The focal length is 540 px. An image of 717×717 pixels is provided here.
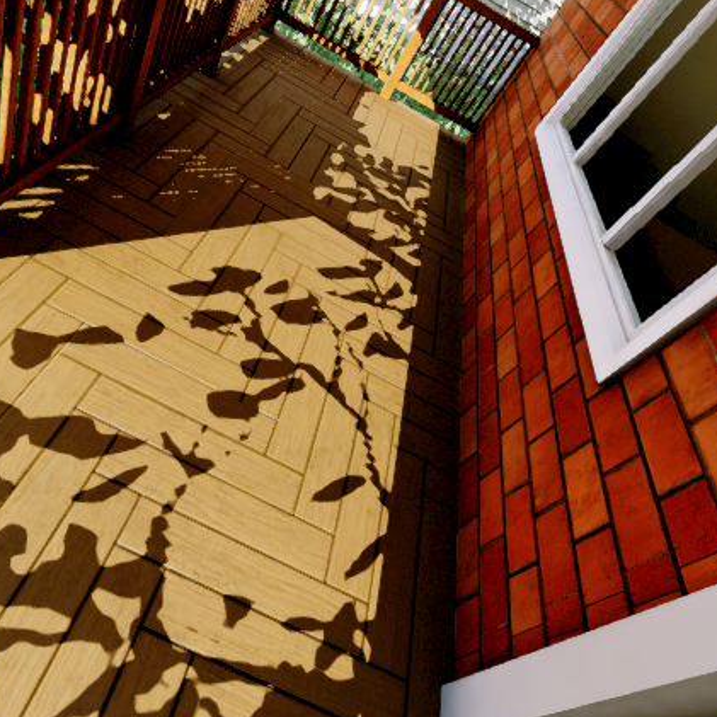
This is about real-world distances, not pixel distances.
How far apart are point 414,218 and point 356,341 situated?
1261mm

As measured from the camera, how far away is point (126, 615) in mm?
1319

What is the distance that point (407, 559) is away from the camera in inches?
71.5

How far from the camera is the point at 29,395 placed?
148 cm

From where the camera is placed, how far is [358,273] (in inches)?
103

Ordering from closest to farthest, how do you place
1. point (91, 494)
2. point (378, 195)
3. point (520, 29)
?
point (91, 494), point (378, 195), point (520, 29)

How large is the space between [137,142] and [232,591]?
6.56 feet

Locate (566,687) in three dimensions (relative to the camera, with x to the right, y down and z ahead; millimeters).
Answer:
(420, 669, 1271)

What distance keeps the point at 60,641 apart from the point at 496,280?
7.17 feet

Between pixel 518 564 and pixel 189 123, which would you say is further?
pixel 189 123

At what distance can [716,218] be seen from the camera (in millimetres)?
4682

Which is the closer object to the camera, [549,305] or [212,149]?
[549,305]

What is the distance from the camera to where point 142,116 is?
254 cm

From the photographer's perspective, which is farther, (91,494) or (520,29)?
(520,29)

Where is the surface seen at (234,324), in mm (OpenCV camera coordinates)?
(-478, -137, 2026)

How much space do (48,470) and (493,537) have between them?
1298mm

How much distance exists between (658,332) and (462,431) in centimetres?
93

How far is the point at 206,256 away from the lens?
2.17 meters

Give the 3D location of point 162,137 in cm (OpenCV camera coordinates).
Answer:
(-98, -111, 252)

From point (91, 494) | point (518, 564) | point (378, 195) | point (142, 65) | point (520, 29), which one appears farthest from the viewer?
point (520, 29)

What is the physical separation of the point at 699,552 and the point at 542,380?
0.81m

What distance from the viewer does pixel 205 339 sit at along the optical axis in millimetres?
1914

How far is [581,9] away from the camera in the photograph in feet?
11.1
